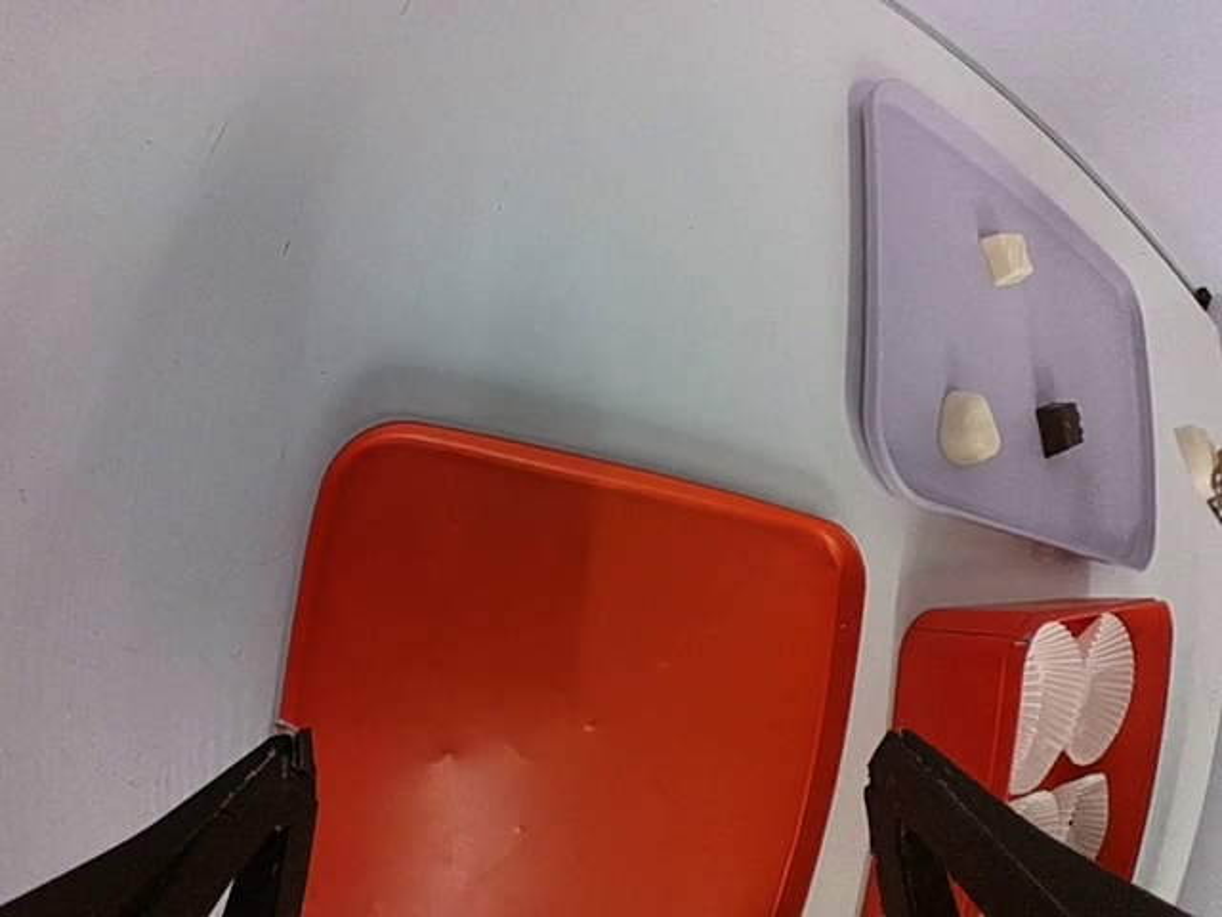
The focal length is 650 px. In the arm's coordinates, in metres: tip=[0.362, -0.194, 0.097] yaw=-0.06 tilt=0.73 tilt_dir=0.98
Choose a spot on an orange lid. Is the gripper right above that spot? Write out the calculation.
Orange lid: pixel (569, 686)
Spot straight below the gripper: (462, 682)
Offset right in the picture ≈ 0.032 m
Offset up in the picture ≈ -0.003 m
Picture right, in the arm's axes = (cos(yaw), sin(yaw)) = (cos(-0.06), sin(-0.06)) = (0.998, -0.060)
Picture up, in the arm's axes = (-sin(yaw), cos(yaw)) = (0.060, 0.998)
Move = offset right × picture right + offset up × picture up = 0.032 × (0.998, -0.060) + (-0.003) × (0.060, 0.998) = (0.032, -0.005) m
New position = tip + move = (0.362, -0.194) + (0.032, -0.005) = (0.394, -0.199) m
Length of the move = √(0.032² + (-0.005)²) = 0.032 m
Lined up (within 0.02 m)? 0.032 ≥ 0.02, so no
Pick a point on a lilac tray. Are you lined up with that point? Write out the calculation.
Lilac tray: pixel (1058, 335)
Spot straight below the gripper: (462, 682)
Offset right in the picture ≈ 0.336 m
Offset up in the picture ≈ 0.156 m
Picture right, in the arm's axes = (cos(yaw), sin(yaw)) = (cos(-0.06), sin(-0.06)) = (0.998, -0.060)
Picture up, in the arm's axes = (-sin(yaw), cos(yaw)) = (0.060, 0.998)
Move = offset right × picture right + offset up × picture up = 0.336 × (0.998, -0.060) + 0.156 × (0.060, 0.998) = (0.345, 0.136) m
New position = tip + move = (0.362, -0.194) + (0.345, 0.136) = (0.707, -0.058) m
Length of the move = √(0.345² + 0.136²) = 0.371 m
Lined up (within 0.02 m)? 0.371 ≥ 0.02, so no
